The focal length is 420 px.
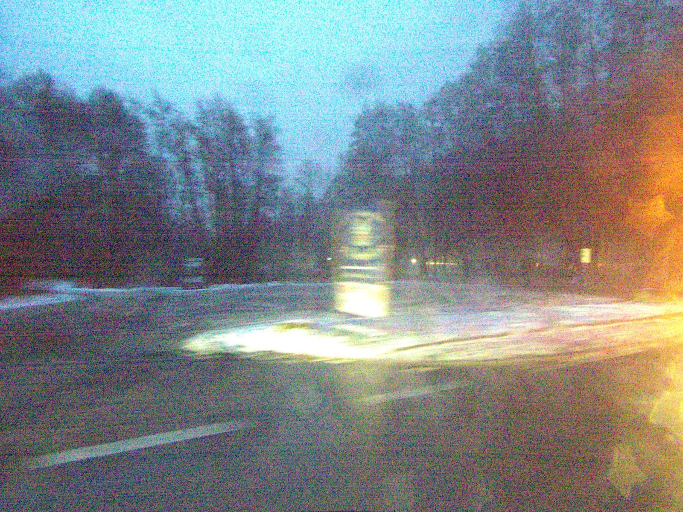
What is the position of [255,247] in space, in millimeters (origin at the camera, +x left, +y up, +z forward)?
(10581, 960, 51743)

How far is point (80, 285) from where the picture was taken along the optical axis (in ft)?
94.6

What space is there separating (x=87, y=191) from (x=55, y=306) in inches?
1007

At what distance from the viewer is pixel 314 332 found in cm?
801

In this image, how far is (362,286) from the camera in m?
8.61

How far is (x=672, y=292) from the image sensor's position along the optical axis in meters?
18.7

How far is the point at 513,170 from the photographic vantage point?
30120mm

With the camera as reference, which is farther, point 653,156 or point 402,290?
point 653,156

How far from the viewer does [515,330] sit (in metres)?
8.48

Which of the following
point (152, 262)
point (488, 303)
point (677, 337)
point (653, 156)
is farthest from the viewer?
point (152, 262)

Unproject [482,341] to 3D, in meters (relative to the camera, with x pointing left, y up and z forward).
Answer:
(-2.50, -1.47, 7.45)

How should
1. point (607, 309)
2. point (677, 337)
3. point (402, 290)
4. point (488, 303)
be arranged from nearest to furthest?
point (677, 337) < point (607, 309) < point (488, 303) < point (402, 290)

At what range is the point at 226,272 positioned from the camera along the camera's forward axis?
4253 centimetres

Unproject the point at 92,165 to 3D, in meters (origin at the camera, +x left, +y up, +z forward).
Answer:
(20.54, 7.18, 34.83)

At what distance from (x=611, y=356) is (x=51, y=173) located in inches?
1739

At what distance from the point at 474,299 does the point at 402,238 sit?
39.2 meters

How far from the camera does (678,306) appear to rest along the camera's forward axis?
12378 mm

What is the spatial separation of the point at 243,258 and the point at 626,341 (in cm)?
4295

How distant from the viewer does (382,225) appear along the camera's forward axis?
7909 mm

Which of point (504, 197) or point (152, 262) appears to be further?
point (152, 262)

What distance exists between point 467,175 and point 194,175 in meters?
26.5

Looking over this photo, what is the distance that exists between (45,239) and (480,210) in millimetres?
30003

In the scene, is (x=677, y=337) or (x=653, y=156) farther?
(x=653, y=156)
